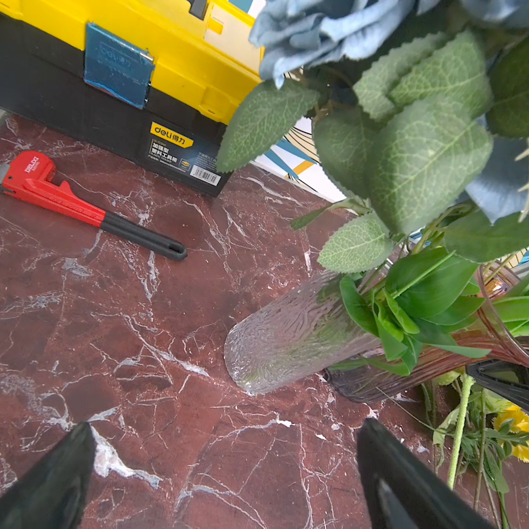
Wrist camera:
Input: Current distance from fingertips to the toolbox at pixel (60, 87)? (Unit: cm)
Output: 39.5 centimeters
Input: Tell me how to nudge the arm so it's aiming right at the barcode sticker at pixel (205, 174). (Unit: cm)
Output: 3.0 centimeters left; 0.2 centimeters up
Input: In this image, is the red pipe wrench at pixel (51, 192) less than 20 centimeters from the tips of the fingers? Return a boolean.
Output: false
Input: Where does the yellow label at pixel (171, 135) sit laterally compared with the fingertips? (Unit: cm)
Output: 7.0 centimeters left
Input: Depth estimate for the barcode sticker at pixel (205, 174), please. (Unit: cm)
Output: 42.5 centimeters
Input: How far is the yellow label at pixel (171, 135) from me, looking through this camera? (Unit: cm)
Output: 37.9 centimeters
